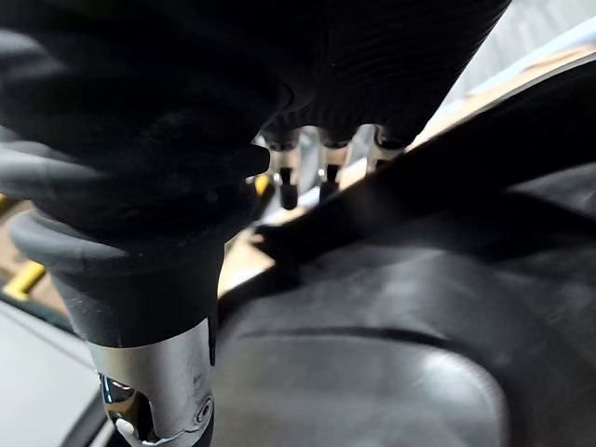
1. Estimate the camera's range to the surface at (x=56, y=237).
1. 0.096 meters 2. 0.051 meters
2.
2. Is the surface at (x=177, y=245) farther from the camera than the surface at (x=422, y=101), or is it the other way around?
1. the surface at (x=177, y=245) 2. the surface at (x=422, y=101)
2.
3. Please give distance of the surface at (x=142, y=386) from the surface at (x=420, y=115).
1. 0.159 meters 2. 0.108 meters
2.
4. Along the viewing direction, how far away is the surface at (x=142, y=386)?
1. 0.102 meters 2. 0.069 meters
2.
5. The surface at (x=420, y=115) is further than the surface at (x=191, y=81) by how much?
1. 0.046 meters 2. 0.032 meters
1.
6. How far from the camera would you say the surface at (x=125, y=270) is?
1. 0.090 meters 2. 0.154 meters 3. 0.052 meters
3.
7. Measure how far the surface at (x=422, y=101) and the surface at (x=125, y=270) are from each other.
1. 0.040 meters 2. 0.019 meters 3. 0.173 meters 4. 0.083 meters
4.
